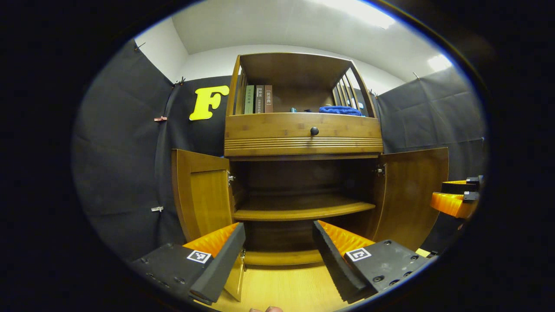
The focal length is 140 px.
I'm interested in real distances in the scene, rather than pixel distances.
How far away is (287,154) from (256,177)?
0.500 ft

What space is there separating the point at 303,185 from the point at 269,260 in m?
0.188

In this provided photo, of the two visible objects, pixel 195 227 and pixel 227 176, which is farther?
pixel 227 176

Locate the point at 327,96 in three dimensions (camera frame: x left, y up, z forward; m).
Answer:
(-0.120, 0.166, 0.289)

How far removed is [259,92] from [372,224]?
31.9 cm

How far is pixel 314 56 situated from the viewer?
17.0 centimetres

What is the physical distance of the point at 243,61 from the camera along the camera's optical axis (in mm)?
187

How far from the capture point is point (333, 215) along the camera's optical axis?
0.159m

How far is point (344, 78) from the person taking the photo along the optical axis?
0.723ft

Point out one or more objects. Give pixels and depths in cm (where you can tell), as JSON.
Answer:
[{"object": "shoe cabinet", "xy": [303, 134], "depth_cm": 15.3}, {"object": "wood floor", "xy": [290, 290]}]

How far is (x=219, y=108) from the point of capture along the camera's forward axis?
0.297 meters

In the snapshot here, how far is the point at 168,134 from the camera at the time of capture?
270 mm

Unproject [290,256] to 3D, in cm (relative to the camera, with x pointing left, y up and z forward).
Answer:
(-2.3, -19.3, 18.2)

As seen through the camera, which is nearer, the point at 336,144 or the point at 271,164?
the point at 336,144

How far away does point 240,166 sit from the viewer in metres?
0.217

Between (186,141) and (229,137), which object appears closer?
(229,137)

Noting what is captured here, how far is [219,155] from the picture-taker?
0.295m

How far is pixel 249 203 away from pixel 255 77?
10.99 inches
